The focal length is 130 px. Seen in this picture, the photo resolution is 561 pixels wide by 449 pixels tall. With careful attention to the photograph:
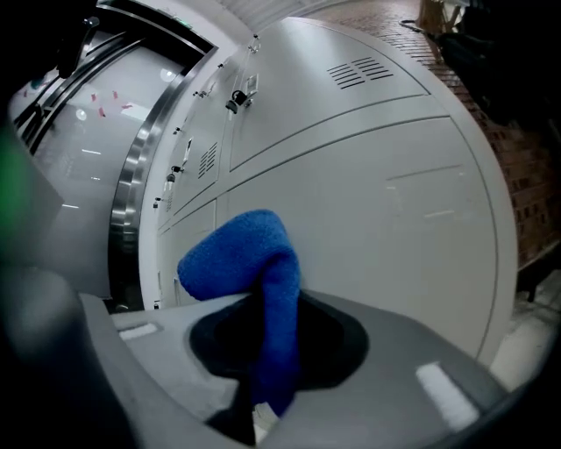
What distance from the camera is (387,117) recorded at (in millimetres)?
77

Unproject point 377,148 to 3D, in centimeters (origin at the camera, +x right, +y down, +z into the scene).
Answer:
(7.6, -6.0, 8.3)

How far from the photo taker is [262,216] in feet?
0.319

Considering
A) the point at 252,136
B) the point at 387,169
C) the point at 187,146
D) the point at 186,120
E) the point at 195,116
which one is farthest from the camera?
the point at 186,120

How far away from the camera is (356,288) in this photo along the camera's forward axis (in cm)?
8.2

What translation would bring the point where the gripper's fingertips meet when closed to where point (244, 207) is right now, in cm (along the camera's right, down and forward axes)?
(-3.6, -7.3, 4.6)

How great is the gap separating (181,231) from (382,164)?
0.369 meters

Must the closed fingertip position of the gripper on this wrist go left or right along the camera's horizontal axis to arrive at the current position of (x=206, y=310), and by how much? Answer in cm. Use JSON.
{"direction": "left", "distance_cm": 3.3}

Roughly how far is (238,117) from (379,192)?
0.846 feet

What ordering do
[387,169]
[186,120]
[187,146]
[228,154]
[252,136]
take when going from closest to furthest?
1. [387,169]
2. [252,136]
3. [228,154]
4. [187,146]
5. [186,120]

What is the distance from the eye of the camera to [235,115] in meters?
0.209

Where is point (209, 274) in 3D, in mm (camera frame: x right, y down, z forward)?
(-49, 34, 80)

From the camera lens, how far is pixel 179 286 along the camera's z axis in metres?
0.264

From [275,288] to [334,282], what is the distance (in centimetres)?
4.4

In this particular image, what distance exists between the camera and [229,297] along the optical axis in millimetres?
77

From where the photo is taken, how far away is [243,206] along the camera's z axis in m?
0.155

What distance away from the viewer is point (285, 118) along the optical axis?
0.137 metres

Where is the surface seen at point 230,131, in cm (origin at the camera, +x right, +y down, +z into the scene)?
(-9.4, -17.2, 20.7)

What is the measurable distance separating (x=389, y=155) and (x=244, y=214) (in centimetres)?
12.1

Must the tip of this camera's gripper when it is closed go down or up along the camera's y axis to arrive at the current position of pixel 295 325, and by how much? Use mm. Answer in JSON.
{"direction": "down", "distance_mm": 18}

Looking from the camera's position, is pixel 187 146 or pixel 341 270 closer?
pixel 341 270

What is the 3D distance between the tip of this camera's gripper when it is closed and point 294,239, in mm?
44

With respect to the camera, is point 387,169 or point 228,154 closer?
point 387,169

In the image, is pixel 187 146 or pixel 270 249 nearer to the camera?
pixel 270 249

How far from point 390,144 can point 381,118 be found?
29mm

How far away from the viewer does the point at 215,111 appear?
284 millimetres

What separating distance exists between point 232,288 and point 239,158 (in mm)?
168
